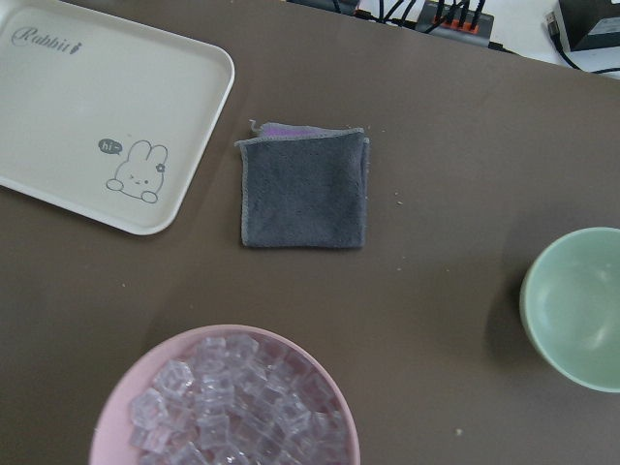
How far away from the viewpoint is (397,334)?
1.402ft

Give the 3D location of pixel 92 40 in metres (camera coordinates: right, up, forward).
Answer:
(-0.251, 0.219, 0.513)

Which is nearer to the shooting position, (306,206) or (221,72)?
(306,206)

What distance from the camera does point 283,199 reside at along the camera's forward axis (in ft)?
1.481

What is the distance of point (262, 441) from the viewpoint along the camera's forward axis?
37.2cm

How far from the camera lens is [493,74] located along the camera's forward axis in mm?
474

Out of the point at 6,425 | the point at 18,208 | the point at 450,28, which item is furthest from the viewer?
the point at 450,28

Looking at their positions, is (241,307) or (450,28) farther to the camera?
(450,28)

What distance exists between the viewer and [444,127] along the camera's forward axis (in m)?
0.466

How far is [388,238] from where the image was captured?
44.6 centimetres

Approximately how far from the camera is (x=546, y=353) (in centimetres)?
37.3

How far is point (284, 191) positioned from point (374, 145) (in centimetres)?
10.6

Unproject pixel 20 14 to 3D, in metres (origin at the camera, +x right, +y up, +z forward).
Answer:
(-0.344, 0.257, 0.527)

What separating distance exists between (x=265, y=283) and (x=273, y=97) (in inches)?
7.91

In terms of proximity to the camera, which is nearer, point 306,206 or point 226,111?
point 306,206

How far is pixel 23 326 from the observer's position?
0.454 metres

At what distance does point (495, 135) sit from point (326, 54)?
199mm

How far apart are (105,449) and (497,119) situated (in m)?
0.468

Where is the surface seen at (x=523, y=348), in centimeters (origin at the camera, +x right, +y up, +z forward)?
(19.8, -10.9, 41.7)

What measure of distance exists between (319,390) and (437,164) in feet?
0.830

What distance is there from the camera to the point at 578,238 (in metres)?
0.382

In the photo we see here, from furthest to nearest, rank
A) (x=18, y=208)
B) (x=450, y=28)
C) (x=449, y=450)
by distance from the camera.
1. (x=450, y=28)
2. (x=18, y=208)
3. (x=449, y=450)

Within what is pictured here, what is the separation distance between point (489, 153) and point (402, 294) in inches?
6.69
